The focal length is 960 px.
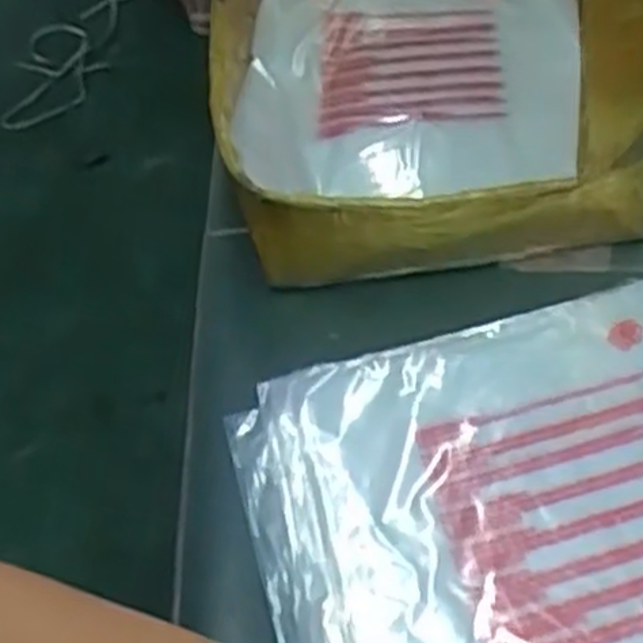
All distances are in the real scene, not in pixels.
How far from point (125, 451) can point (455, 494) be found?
0.965m

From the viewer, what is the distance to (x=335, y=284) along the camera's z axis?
70.7cm

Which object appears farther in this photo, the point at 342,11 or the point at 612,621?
the point at 342,11

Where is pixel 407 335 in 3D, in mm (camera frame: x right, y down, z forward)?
(60, 10, 668)

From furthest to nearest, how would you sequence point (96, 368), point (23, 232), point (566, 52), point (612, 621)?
point (23, 232) → point (96, 368) → point (566, 52) → point (612, 621)

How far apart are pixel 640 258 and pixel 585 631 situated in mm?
285

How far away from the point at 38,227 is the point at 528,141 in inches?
45.82

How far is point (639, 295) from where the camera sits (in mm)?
653

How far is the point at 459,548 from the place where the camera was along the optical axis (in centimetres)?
55.6

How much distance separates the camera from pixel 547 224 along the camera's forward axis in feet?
2.167

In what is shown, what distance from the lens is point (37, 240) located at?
1.704 meters

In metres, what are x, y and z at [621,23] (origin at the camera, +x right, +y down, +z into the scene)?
(0.175, -0.175, 0.549)

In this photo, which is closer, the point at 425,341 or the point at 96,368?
the point at 425,341

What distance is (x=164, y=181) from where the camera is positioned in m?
1.659

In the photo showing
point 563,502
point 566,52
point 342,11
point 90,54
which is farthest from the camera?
point 90,54

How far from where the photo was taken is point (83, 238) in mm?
1662

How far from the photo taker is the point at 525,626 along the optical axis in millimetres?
522

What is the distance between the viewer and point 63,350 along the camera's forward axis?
1.594 meters

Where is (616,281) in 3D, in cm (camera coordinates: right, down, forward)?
(21.0, -2.9, 66.7)

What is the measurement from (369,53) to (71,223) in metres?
0.972

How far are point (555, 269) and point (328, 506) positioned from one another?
24.6 cm

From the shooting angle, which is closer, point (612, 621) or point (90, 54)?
point (612, 621)

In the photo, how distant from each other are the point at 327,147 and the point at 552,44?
0.206m
